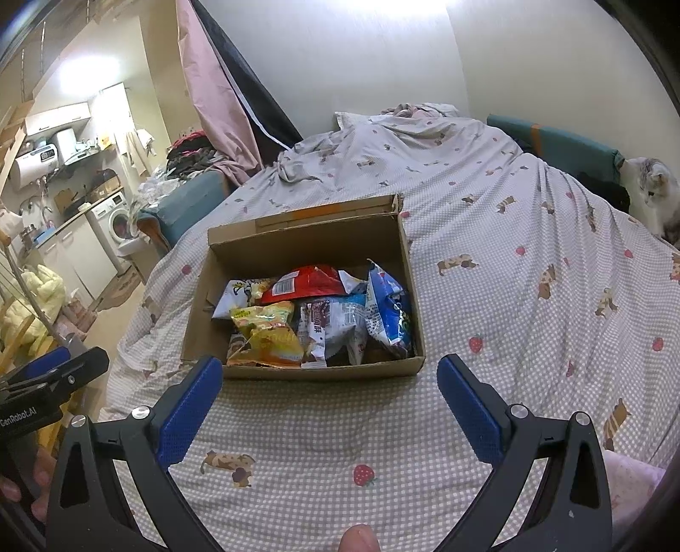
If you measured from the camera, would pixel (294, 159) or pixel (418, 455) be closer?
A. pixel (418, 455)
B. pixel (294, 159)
A. pixel (418, 455)
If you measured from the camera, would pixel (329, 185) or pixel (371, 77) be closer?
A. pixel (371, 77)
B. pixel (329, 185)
B. pixel (329, 185)
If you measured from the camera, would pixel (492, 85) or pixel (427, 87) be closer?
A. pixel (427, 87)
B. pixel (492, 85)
B. pixel (492, 85)
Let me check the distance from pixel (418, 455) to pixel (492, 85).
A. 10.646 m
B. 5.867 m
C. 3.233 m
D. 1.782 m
D. 1.782 m
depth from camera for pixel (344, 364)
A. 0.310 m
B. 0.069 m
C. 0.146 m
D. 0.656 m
A. 0.310 m
